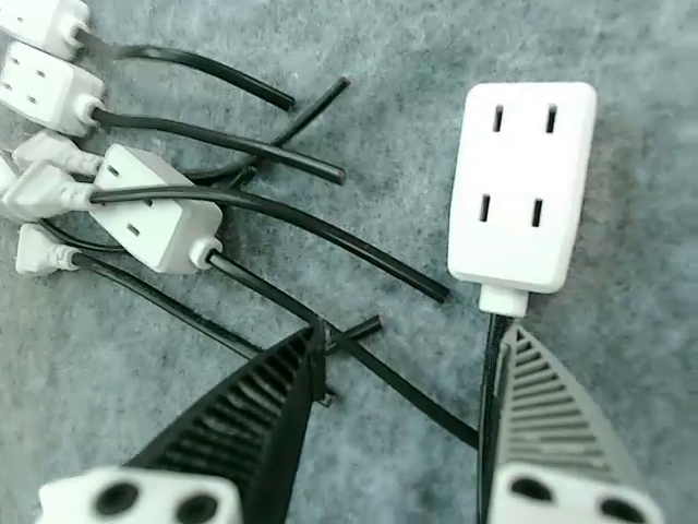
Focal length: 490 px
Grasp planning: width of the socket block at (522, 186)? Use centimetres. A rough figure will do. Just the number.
3
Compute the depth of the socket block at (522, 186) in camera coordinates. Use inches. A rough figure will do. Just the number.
5
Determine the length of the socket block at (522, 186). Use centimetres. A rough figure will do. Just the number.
6
